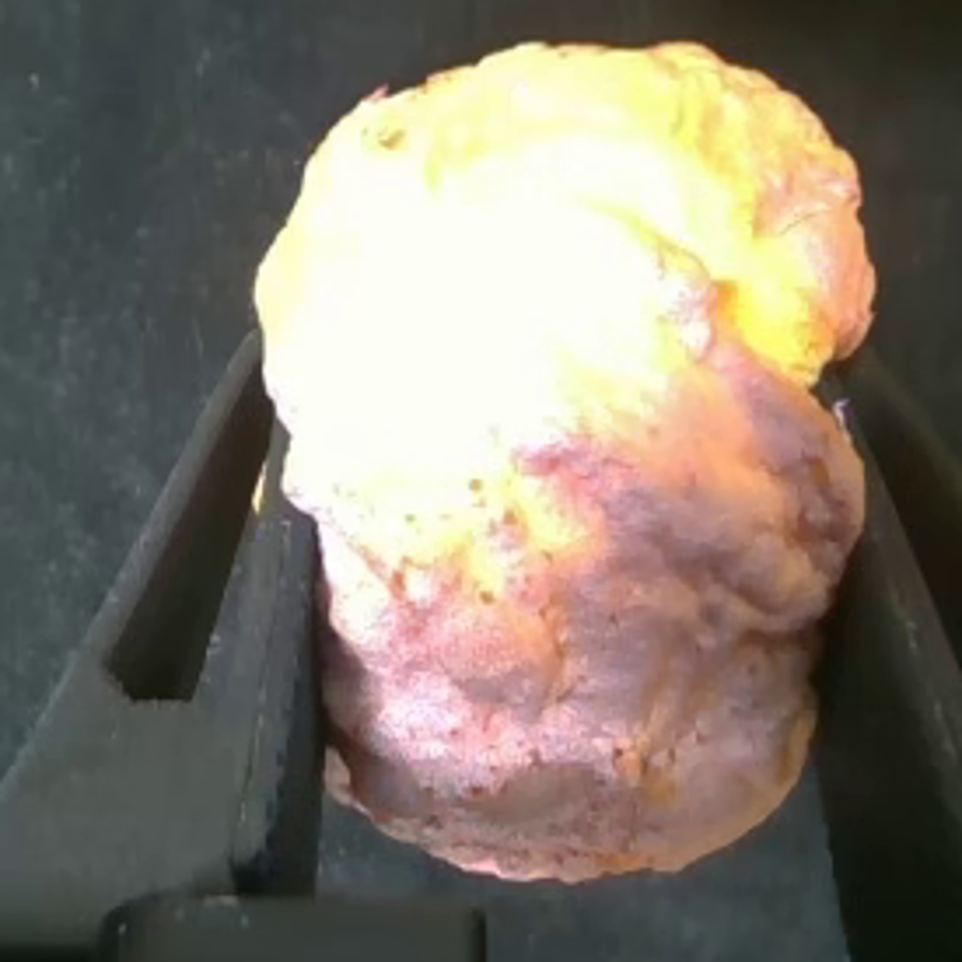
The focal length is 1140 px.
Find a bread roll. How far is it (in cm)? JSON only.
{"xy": [564, 460], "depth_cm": 8.1}
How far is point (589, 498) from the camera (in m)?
0.082
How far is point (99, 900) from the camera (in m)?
0.065
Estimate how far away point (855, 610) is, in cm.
9.0
